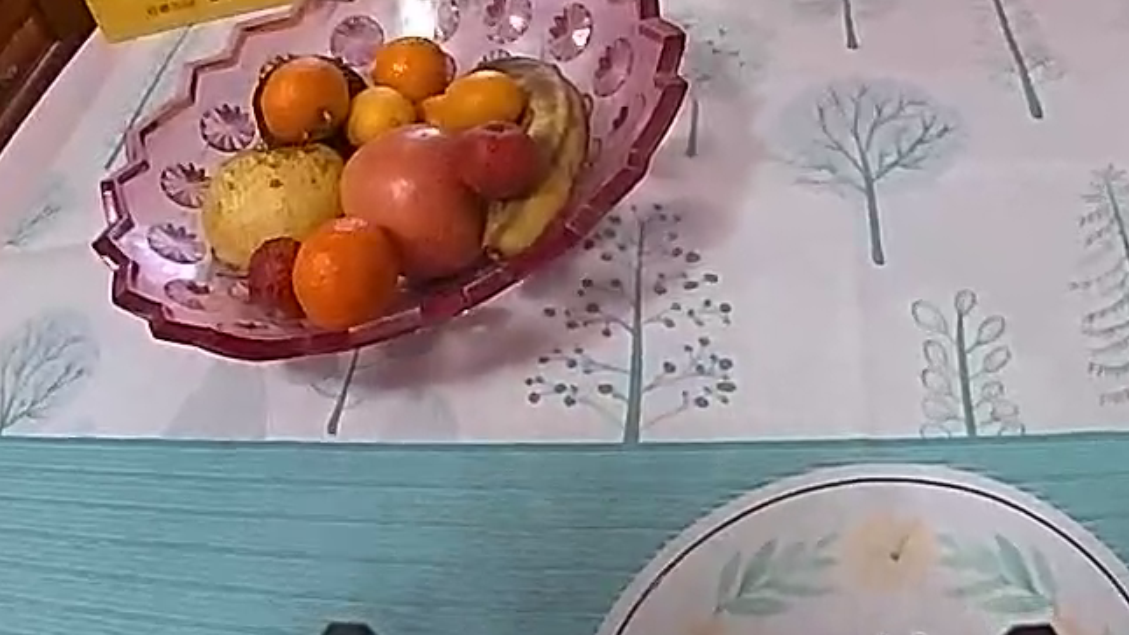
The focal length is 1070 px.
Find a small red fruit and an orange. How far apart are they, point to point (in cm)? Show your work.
Small red fruit: at (504, 161), depth ≈ 42.1 cm
Orange: at (349, 272), depth ≈ 39.5 cm
Offset in the image plane ≈ 7.3 cm
Depth offset = 42.1 - 39.5 = 2.6 cm
Distance = √(offset in the image plane² + depth offset²) = √(7.3² + 2.6²) = 7.7 cm
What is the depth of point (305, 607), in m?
0.378
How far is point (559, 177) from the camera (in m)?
0.441
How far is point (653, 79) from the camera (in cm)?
44.0
